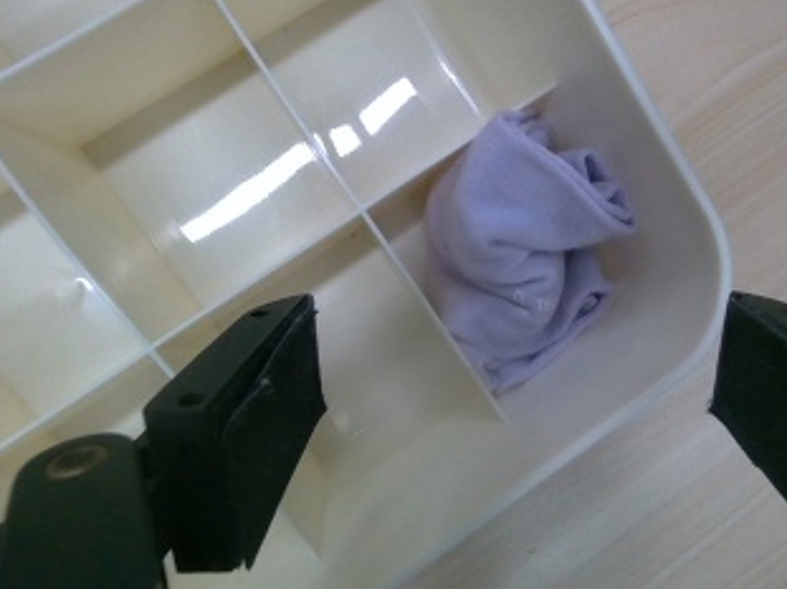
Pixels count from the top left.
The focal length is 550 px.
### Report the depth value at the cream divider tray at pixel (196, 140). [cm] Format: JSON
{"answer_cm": 16.4}

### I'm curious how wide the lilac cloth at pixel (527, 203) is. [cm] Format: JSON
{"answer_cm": 5.8}

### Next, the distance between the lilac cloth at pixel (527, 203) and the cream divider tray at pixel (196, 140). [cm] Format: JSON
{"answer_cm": 10.4}

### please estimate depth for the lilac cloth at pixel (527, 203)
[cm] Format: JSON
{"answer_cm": 13.2}

